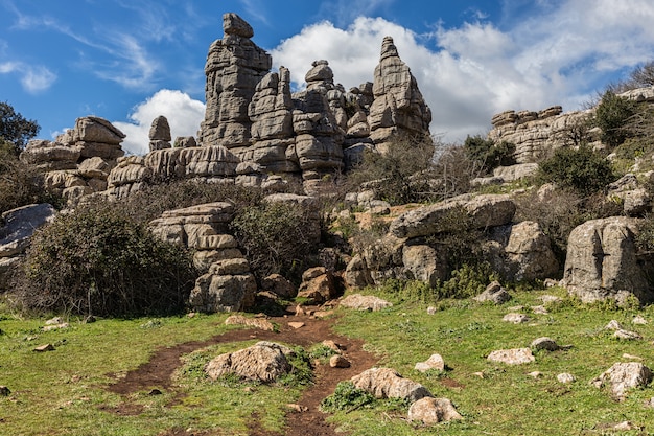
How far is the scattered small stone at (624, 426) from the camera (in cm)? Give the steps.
Edge pixels: (613, 427), (633, 426)
Physical size ≈ 26.2 cm
Apparent size = √((633 - 613)² + (427 - 426)²) = 20 px
Focal length ≈ 480 px
Distance = focal length · physical size / apparent size = 480 · 26.2 / 20 = 628.8 cm
